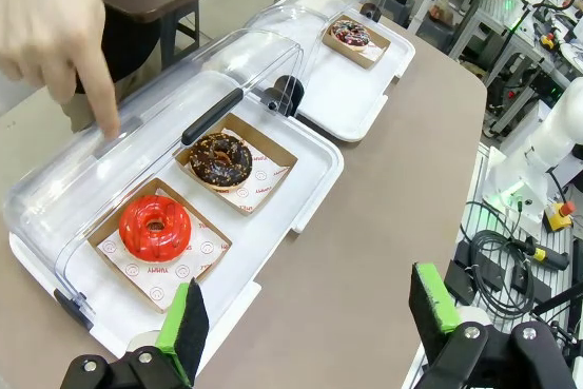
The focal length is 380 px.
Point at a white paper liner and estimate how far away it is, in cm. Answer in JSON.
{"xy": [157, 278], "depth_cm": 45.9}
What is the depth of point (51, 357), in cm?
36.4
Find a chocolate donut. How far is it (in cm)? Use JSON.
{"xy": [220, 158], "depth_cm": 59.1}
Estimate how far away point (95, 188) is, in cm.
50.8
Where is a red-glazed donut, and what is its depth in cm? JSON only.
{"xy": [154, 226], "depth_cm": 49.1}
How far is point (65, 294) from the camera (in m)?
0.405
